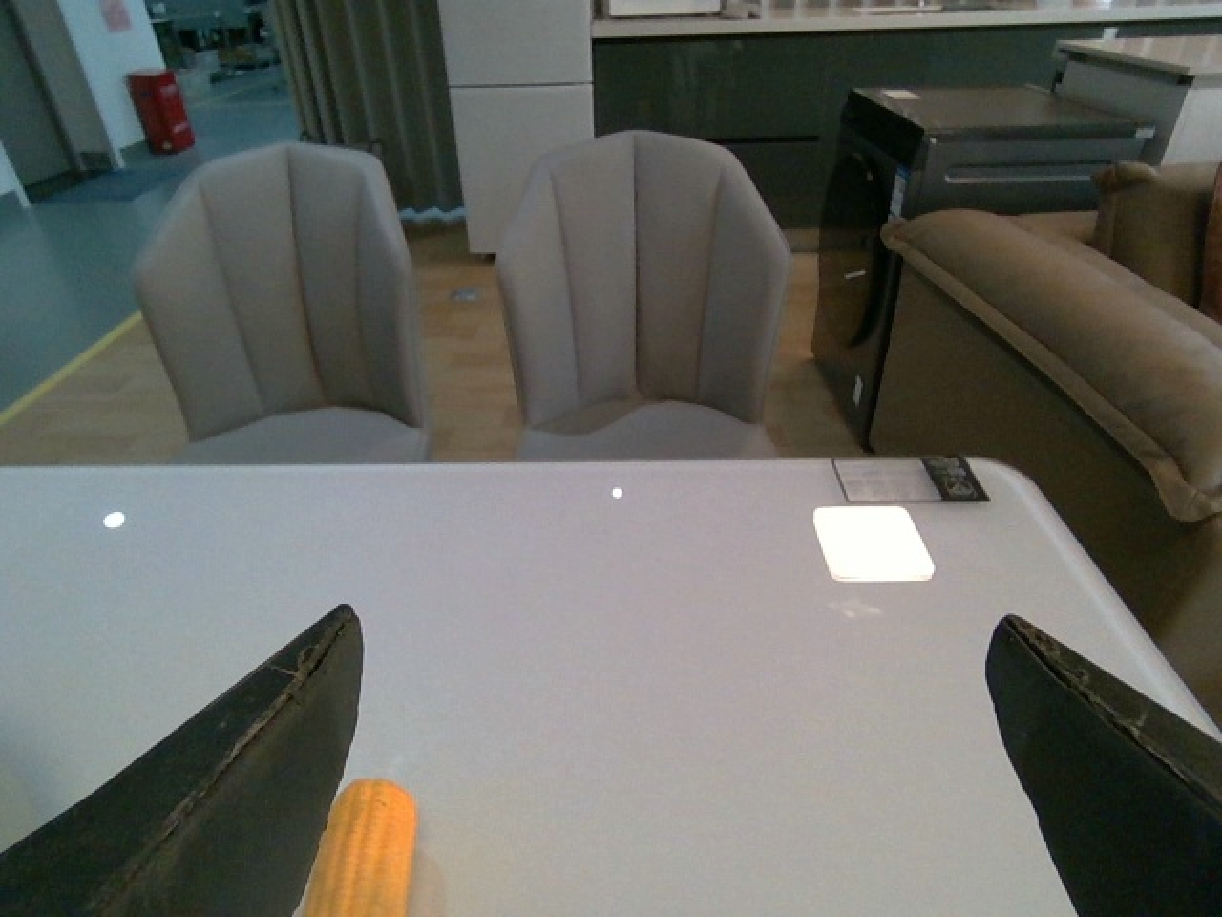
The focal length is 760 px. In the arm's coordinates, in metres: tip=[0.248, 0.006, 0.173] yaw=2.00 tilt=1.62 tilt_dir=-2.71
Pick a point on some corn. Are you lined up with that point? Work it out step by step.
Corn: at (367, 851)
Spot straight below the gripper: below the image
Gap right in the image ≈ -0.140 m
Gap up in the image ≈ 0.171 m
Image right, in the arm's axes = (cos(yaw), sin(yaw)) = (cos(2.00), sin(2.00)) = (-0.416, 0.909)
Image up, in the arm's axes = (-sin(yaw), cos(yaw)) = (-0.909, -0.416)
Move = gap right × image right + gap up × image up = -0.140 × (-0.416, 0.909) + 0.171 × (-0.909, -0.416) = (-0.097, -0.198) m
New position = tip + move = (0.248, 0.006) + (-0.097, -0.198) = (0.151, -0.192) m
Length of the move = √((-0.097)² + (-0.198)²) = 0.220 m
Lined up (within 0.02 m)? 0.220 ≥ 0.02, so no
